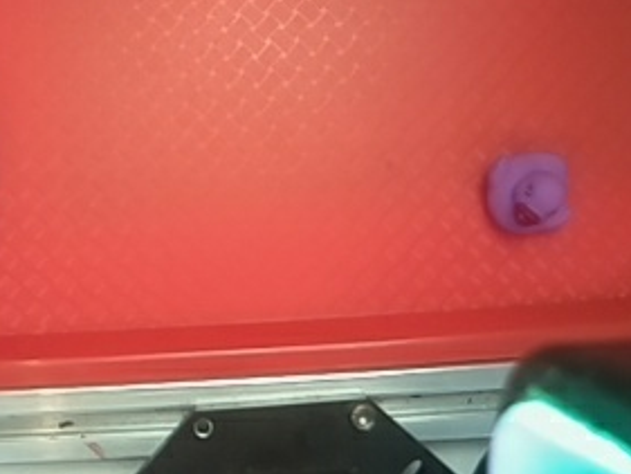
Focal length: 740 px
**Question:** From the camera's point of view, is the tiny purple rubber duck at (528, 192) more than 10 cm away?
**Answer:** Yes.

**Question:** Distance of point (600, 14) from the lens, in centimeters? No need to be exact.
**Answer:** 32

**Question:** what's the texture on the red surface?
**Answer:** It has a raised crisscross, basket-weave-like pattern.

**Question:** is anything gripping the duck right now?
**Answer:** No, nothing's touching it.

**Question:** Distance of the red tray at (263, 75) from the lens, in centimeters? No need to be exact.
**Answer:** 29

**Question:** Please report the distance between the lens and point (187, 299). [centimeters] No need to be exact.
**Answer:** 29

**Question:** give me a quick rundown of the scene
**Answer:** A purple rubber duck sits toward the right on a textured red surface. Below the red edge there's a silver metal rail with a black plate fitted with screws. A blurry dark object with a bright, green-tinted area pokes into the bottom right corner.

